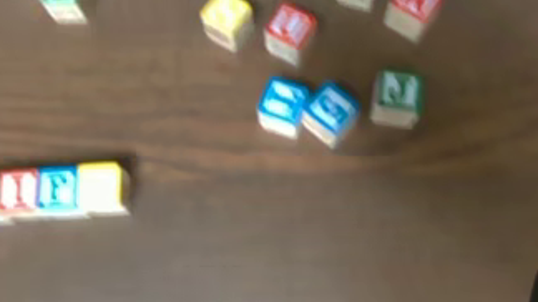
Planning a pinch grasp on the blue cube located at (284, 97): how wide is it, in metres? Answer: Roughly 0.030 metres.
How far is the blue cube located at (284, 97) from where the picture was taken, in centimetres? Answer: I'd say 39.7 centimetres.
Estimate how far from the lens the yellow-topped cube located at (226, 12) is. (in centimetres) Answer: Maybe 42.4 centimetres.
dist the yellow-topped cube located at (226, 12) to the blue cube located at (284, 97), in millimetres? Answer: Around 85 millimetres, point to point.
